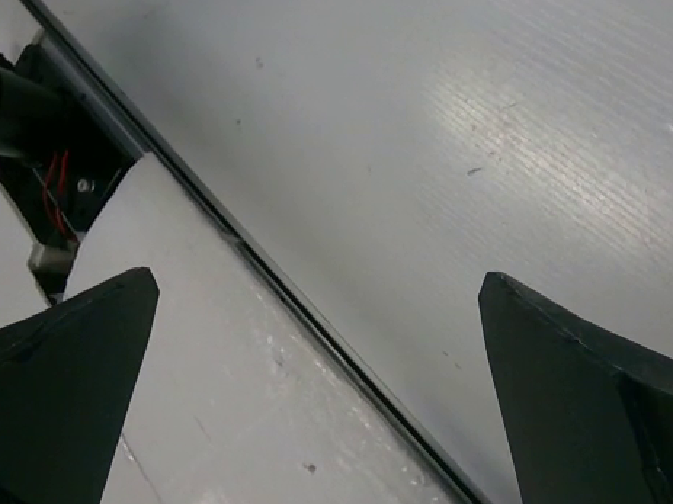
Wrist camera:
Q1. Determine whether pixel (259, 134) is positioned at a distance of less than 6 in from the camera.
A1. nope

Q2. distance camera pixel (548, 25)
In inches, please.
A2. 10.3 in

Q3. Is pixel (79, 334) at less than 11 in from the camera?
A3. yep

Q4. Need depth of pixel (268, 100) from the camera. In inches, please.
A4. 13.8 in

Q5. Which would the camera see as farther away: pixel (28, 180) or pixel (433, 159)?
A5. pixel (28, 180)

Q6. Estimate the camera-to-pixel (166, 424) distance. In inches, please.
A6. 14.0 in

